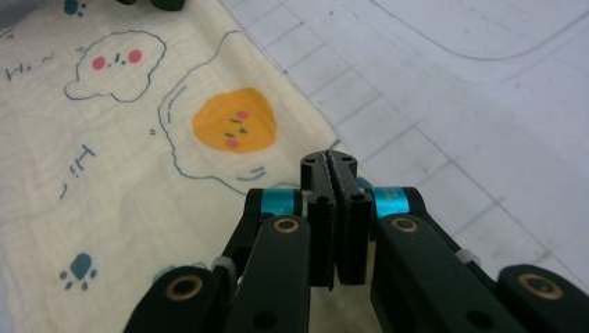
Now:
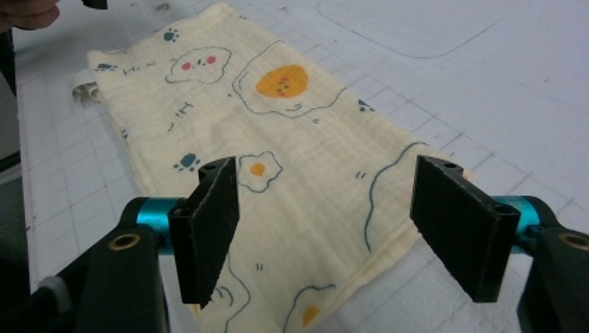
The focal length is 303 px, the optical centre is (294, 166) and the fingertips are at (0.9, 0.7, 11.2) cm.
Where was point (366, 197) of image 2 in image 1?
out of view
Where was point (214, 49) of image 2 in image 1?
[142, 36]
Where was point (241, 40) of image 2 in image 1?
[184, 26]
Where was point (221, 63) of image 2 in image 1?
[149, 64]
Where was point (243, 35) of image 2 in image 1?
[189, 16]
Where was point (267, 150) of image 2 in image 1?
[198, 261]
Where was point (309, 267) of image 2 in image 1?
out of view
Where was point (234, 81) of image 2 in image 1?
[162, 102]
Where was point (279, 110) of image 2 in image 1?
[226, 177]
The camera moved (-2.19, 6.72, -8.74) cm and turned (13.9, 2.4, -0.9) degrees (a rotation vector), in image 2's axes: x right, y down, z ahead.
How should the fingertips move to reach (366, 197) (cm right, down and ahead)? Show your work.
Same point in image 1: out of view, so can't triangulate
Depth: about 15.0 cm
Right of the camera = (x - centre x) * depth / focal length = (366 - 294) * 15.0 / 303 = 3.6 cm
Down from the camera = (y - centre y) * depth / focal length = (197 - 166) * 15.0 / 303 = 1.5 cm
From the fingertips = (right, down, depth) - fingertips = (3.6, 1.5, 15.0) - (0.9, 0.7, 11.2) = (2.7, 0.8, 3.8) cm
Is that point where the fingertips would close? no
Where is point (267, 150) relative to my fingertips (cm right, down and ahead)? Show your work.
Same point in image 1: (198, 261)
Lens distortion: small
With the camera's turn undone = (198, 261) rotated by (-13.9, -2.4, 0.9) degrees = (169, 351)
Parallax in y = 351 - 150 = 201 px
Pixels from centre = 351 - 166 = 185 px
Depth = (focal length * move down - pixels from centre * move ahead) / parallax = (303 * 6.72 - 185 * (-8.74)) / 201 = (2036.16 - (-1616.9)) / 201 = 3653.06 / 201 = 18.2 cm
Right of the camera = (x - centre x) * depth / focal length = (267 - 294) * 18.2 / 303 = -1.6 cm
Down from the camera = (y - centre y) * depth / focal length = (150 - 166) * 18.2 / 303 = -1.0 cm
From the fingertips = (right, down, depth) - fingertips = (-1.6, -1.0, 18.2) - (0.9, 0.7, 11.2) = (-2.5, -1.7, 7.0) cm
Is that point where the fingertips would close? no
